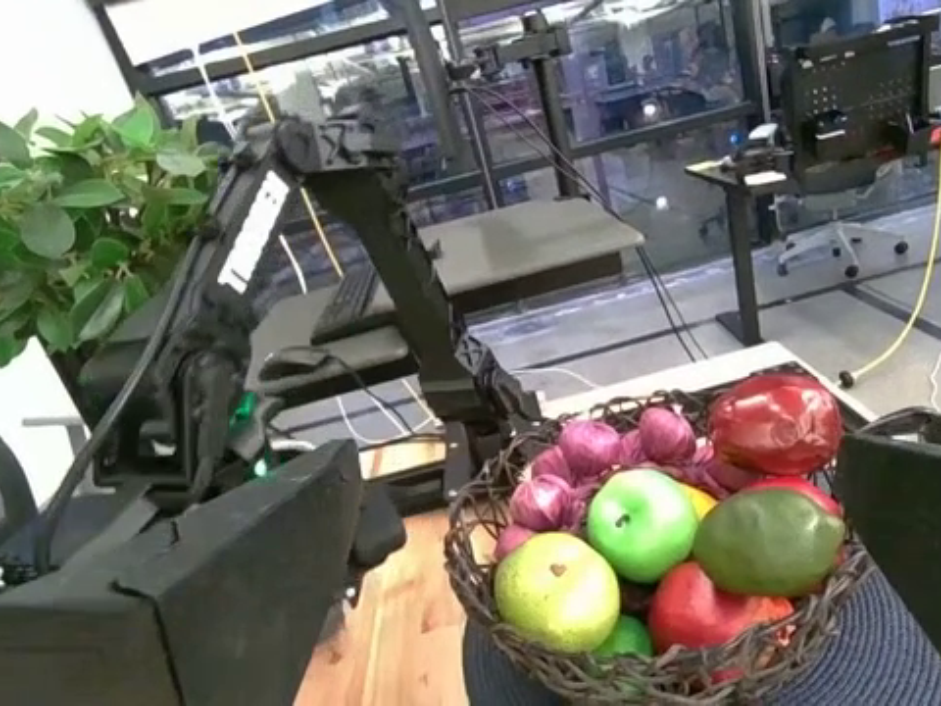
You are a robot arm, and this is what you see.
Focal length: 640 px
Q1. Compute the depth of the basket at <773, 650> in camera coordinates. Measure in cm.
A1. approximately 34.7 centimeters

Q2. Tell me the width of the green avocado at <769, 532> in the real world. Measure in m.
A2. approximately 0.078 meters

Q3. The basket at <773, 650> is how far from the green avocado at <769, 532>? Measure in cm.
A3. approximately 6.4 centimeters

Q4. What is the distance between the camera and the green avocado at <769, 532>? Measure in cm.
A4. approximately 35.2 centimeters

